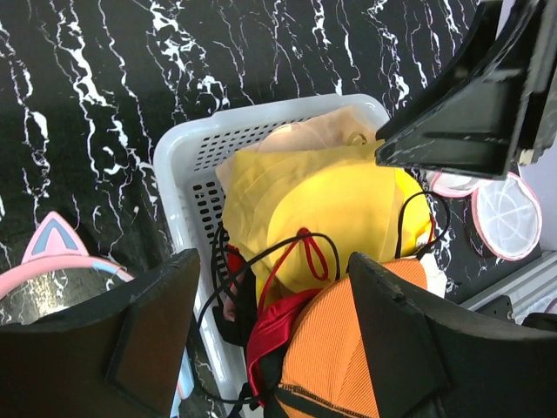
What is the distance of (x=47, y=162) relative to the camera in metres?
0.334

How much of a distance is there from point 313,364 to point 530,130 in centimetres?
21.9

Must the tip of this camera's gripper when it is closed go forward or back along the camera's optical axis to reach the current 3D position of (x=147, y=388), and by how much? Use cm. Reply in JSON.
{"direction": "back", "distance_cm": 5.9}

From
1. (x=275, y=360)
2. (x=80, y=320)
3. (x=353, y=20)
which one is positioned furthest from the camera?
(x=353, y=20)

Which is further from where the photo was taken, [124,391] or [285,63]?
[285,63]

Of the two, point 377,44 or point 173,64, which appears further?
point 377,44

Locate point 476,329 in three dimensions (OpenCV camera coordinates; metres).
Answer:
(0.038, 0.023, 0.065)

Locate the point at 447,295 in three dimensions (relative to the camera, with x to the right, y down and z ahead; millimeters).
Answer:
(281, 139, 563)

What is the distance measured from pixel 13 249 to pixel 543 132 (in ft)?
1.424

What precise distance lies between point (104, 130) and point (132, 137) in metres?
0.028

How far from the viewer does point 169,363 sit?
10.8 cm

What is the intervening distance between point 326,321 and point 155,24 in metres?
0.371

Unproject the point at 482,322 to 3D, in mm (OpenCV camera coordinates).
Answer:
(44, 24, 73)

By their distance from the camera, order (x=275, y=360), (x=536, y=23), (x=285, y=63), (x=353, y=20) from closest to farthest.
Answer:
(x=536, y=23) → (x=275, y=360) → (x=285, y=63) → (x=353, y=20)

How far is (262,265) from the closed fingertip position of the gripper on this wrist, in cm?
14.0

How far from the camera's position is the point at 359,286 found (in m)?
0.132

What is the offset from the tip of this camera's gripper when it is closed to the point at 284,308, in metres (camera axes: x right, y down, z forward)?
(0.005, 0.055, 0.112)

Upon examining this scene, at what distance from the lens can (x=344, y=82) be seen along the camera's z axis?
1.626 feet

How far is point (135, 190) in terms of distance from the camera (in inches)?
14.45

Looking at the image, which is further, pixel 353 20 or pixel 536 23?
pixel 353 20

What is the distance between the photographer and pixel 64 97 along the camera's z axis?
0.343 meters

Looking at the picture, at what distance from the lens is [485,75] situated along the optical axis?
191 millimetres

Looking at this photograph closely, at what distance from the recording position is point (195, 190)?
1.289 feet

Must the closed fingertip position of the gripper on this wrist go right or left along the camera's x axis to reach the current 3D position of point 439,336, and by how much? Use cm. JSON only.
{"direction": "right", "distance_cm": 3.4}

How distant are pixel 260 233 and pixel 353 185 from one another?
86mm

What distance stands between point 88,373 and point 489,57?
0.749 ft

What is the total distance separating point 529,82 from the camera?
0.601 ft
